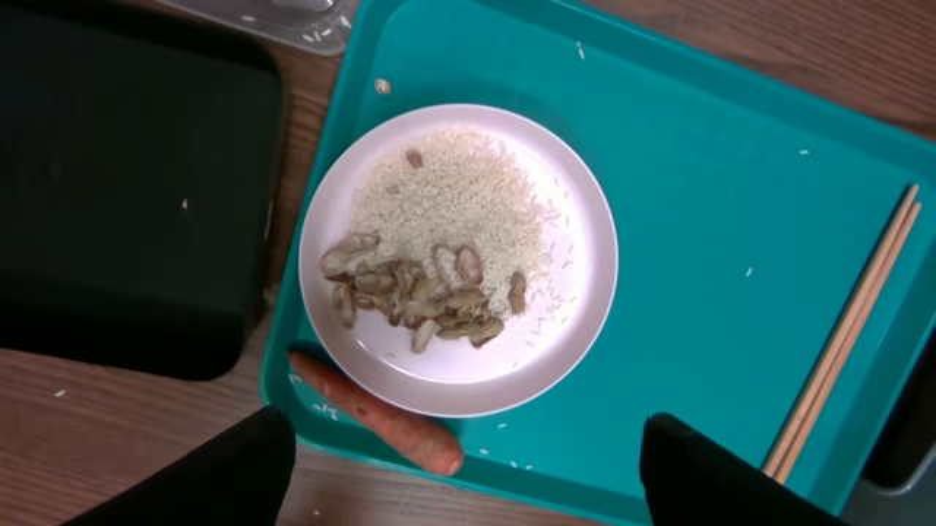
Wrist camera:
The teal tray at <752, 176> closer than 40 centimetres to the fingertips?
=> Yes
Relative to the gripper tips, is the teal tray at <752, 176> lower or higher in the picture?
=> Higher
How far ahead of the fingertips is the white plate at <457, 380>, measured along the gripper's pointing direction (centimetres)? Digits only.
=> 17.4
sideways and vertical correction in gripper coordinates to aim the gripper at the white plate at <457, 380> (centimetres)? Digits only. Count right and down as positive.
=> (-0.7, 13.1)
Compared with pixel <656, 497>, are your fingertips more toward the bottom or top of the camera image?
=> Top
